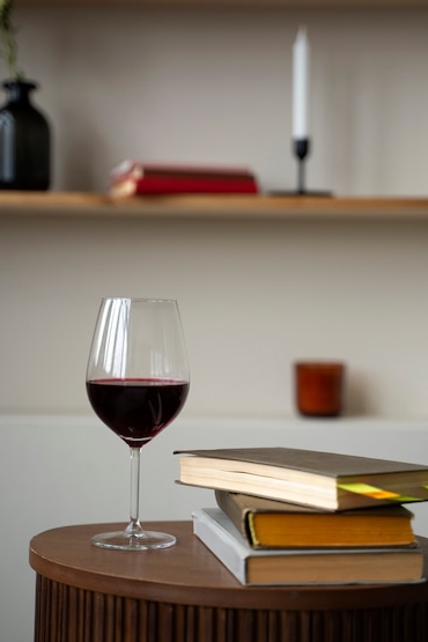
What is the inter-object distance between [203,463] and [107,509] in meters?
1.13

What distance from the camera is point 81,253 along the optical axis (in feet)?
7.78

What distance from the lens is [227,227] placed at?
2366 mm

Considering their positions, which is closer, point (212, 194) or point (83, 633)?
point (83, 633)

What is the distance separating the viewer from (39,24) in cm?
238

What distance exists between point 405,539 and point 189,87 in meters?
1.64

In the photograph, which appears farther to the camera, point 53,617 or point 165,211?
point 165,211

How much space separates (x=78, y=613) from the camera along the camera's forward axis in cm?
98

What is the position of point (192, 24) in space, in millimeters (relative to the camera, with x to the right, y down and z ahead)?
(-49, -684, 2383)

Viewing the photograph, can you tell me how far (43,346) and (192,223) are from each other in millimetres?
443

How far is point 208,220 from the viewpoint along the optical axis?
237 cm

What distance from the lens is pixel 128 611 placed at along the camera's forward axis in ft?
3.09

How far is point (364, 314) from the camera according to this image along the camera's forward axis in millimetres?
2363

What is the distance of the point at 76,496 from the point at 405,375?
79cm

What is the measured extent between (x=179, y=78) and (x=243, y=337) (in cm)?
62

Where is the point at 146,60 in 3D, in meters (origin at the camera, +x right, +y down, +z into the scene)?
(-0.16, -0.60, 2.38)

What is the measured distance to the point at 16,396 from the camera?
7.75 feet

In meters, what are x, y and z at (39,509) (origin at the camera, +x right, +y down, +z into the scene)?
(-0.36, 0.39, 2.15)

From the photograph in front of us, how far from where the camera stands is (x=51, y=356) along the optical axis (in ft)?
7.76

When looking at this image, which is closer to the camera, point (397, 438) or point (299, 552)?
point (299, 552)

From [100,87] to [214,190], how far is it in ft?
1.51
